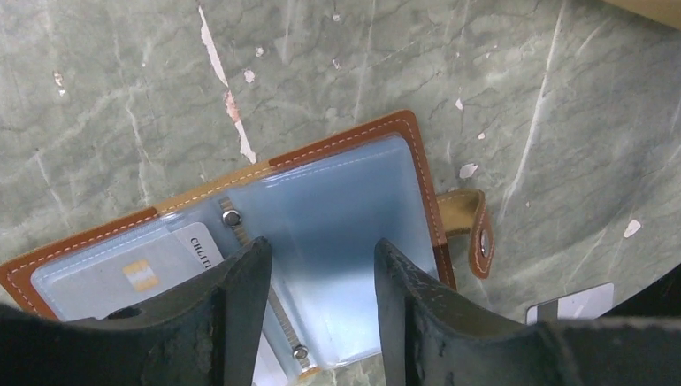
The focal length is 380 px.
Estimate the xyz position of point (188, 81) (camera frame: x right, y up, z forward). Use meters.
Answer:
(-0.051, 0.037, 0.128)

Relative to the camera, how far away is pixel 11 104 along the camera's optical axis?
11.8 cm

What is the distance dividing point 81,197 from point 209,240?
46mm

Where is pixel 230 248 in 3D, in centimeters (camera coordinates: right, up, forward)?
(-4.2, -2.1, 14.5)

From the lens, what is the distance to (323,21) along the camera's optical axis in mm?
131

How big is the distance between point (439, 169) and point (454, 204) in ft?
0.055

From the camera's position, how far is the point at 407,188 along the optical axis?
0.496 ft

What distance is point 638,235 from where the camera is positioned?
201 mm

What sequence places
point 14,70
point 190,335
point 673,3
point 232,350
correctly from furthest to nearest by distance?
point 673,3
point 14,70
point 232,350
point 190,335

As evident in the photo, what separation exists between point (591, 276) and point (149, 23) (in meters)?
0.233

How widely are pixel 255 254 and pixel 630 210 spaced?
189 mm

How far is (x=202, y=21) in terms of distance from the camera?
123 millimetres

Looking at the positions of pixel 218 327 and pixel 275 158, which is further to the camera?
pixel 275 158

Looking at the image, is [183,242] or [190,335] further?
[183,242]

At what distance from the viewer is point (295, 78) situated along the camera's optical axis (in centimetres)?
13.5

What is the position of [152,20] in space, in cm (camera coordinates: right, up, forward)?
(-5.9, 5.4, 12.0)

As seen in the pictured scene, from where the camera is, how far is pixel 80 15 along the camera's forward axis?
11.5 cm

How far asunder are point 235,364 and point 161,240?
2.39 inches

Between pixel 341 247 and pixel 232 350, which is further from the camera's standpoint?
pixel 341 247

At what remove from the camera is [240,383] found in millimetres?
100

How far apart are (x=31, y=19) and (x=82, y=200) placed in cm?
5.8

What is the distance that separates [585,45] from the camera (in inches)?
6.18

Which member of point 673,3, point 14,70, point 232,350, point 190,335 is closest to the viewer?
point 190,335
